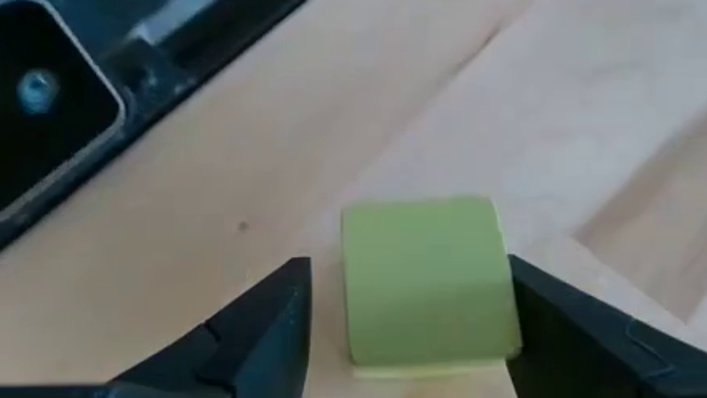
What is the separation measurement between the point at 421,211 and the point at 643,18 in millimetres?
111

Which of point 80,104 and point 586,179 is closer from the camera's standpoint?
point 80,104

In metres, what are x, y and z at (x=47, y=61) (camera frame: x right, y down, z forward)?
(-0.062, -0.028, 0.104)

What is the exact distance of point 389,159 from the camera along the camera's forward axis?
5.46 inches

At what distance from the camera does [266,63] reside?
0.498ft

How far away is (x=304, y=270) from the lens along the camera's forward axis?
0.096 m

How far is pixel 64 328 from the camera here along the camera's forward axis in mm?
121

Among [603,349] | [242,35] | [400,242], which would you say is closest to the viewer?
[603,349]

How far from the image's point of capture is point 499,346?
0.295 ft

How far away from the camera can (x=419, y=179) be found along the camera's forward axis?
0.136m

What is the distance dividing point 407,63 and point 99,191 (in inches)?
3.60

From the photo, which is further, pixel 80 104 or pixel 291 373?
pixel 80 104

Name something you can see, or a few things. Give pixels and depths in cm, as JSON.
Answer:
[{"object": "light green cube", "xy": [427, 283], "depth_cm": 9.5}]

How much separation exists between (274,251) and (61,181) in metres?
0.055

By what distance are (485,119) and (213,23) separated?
0.279ft

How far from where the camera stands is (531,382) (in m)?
0.088

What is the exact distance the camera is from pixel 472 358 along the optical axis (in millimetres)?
89

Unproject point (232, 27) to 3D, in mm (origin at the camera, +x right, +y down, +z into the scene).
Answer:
(-36, -51, 155)
